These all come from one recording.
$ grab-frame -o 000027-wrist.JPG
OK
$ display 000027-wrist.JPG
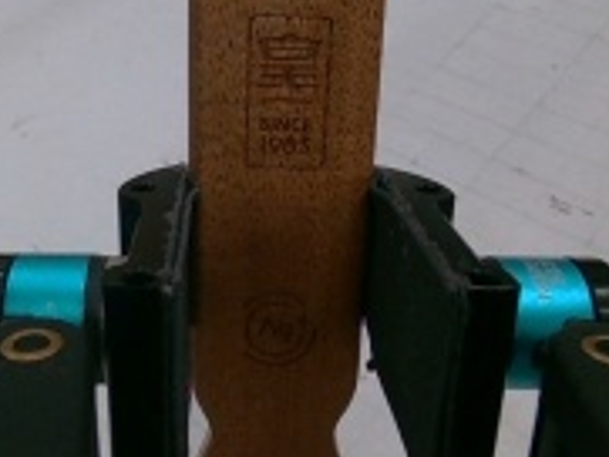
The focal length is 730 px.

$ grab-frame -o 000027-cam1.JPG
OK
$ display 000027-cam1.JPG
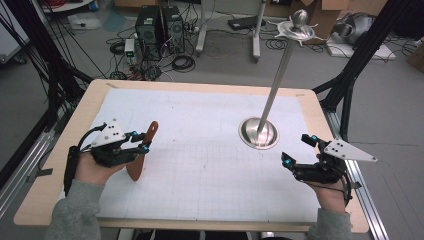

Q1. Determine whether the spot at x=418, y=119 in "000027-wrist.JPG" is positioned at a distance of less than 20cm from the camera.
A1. No

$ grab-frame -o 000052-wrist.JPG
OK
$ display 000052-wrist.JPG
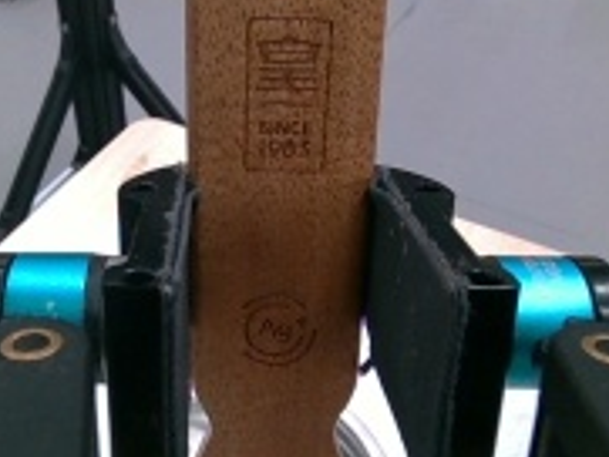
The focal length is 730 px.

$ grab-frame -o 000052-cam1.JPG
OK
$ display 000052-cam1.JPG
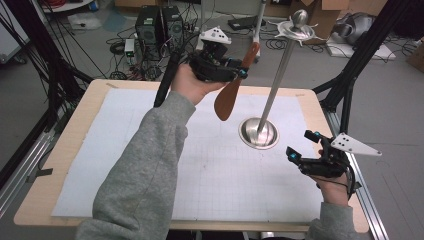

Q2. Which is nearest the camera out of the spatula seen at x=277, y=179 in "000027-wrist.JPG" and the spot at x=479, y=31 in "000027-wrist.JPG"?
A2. The spatula seen at x=277, y=179 in "000027-wrist.JPG"

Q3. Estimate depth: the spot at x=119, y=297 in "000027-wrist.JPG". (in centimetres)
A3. Approx. 7.0cm

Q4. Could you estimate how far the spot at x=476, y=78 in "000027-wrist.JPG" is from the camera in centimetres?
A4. Approx. 33.6cm

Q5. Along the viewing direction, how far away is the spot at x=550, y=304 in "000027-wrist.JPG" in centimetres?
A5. Approx. 7.8cm

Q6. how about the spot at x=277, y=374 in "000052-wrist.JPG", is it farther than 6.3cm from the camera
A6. Yes

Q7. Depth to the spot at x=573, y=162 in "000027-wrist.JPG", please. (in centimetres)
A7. Approx. 30.1cm

